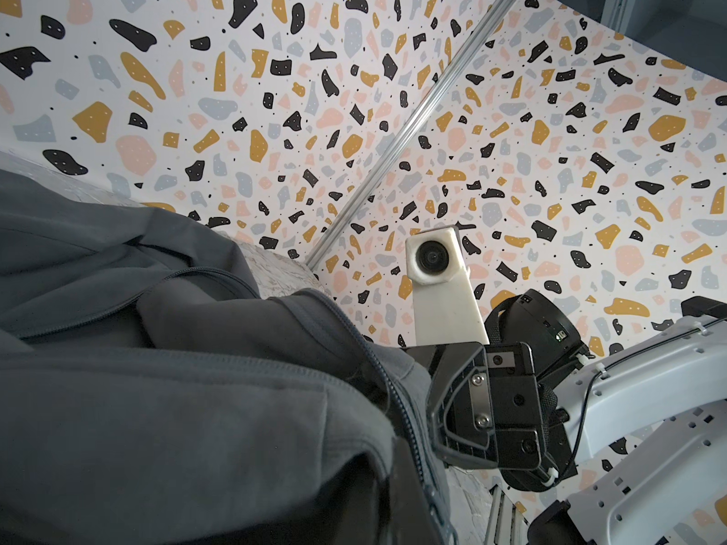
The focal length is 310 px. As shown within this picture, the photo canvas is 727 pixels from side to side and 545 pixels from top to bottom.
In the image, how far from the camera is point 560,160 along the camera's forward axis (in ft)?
2.418

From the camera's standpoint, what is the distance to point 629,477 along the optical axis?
11.62 inches

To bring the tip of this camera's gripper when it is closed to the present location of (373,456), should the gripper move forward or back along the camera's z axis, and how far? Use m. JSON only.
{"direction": "back", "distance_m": 0.017}

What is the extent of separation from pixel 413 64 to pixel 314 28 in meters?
0.293

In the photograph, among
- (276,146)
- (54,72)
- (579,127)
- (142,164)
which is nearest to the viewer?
(54,72)

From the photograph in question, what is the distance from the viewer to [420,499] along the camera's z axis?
0.218 feet

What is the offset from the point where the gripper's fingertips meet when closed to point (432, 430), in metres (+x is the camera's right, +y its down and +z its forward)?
(0.024, 0.005, 0.028)

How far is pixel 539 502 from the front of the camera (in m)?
0.597

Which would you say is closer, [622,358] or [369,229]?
[622,358]

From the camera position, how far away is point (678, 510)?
269 millimetres

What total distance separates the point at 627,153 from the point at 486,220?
0.334 meters

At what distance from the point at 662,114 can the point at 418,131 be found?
0.564 metres

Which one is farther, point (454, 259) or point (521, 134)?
point (521, 134)

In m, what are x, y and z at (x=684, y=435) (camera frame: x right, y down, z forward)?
(0.324, 0.153, 0.280)

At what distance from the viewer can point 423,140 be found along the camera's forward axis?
885 mm

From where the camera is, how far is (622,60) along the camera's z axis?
716 mm

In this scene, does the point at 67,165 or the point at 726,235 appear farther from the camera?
the point at 726,235

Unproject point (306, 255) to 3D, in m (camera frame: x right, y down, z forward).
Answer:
(-0.174, -0.044, 0.953)

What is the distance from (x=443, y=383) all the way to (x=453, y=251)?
0.267 feet

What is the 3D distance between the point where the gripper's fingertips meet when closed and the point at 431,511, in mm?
30

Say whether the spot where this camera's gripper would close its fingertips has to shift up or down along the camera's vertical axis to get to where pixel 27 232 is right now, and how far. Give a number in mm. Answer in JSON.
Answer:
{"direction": "up", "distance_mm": 84}

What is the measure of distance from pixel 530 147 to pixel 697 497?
720 millimetres

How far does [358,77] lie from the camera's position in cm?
70.8

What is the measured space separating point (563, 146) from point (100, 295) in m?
0.915

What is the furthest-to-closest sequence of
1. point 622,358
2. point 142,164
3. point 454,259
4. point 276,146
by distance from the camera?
1. point 276,146
2. point 142,164
3. point 622,358
4. point 454,259

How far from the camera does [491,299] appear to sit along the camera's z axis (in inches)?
29.18

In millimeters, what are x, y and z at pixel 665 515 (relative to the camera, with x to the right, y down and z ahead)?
(299, 224, 271)
